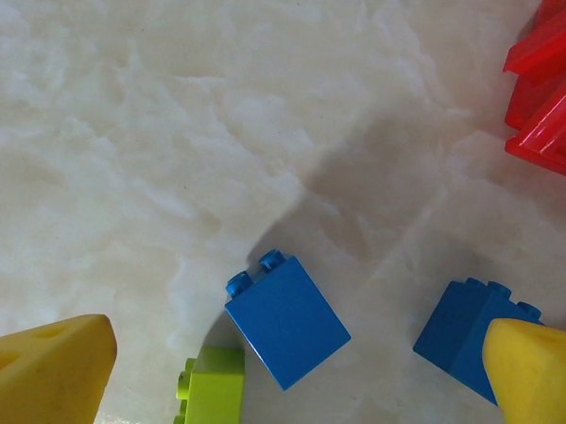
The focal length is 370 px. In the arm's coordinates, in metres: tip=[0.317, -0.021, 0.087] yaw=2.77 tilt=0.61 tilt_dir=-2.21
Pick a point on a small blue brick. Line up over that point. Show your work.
Small blue brick: at (285, 321)
Going straight down, the gripper lands at: (277, 308)
Error right in the image ≈ 0.003 m
Error up in the image ≈ -0.004 m
Image right, in the arm's axes = (cos(yaw), sin(yaw)) = (cos(2.77), sin(2.77)) = (-0.932, 0.363)
Image up, in the arm's axes = (-sin(yaw), cos(yaw)) = (-0.363, -0.932)
Move = error right × image right + error up × image up = 0.003 × (-0.932, 0.363) + (-0.004) × (-0.363, -0.932) = (-0.001, 0.005) m
New position = tip + move = (0.317, -0.021) + (-0.001, 0.005) = (0.316, -0.016) m
Distance to move = √((-0.001)² + 0.005²) = 0.005 m
Lined up before the move (within 0.02 m)? 0.005 < 0.02, so yes
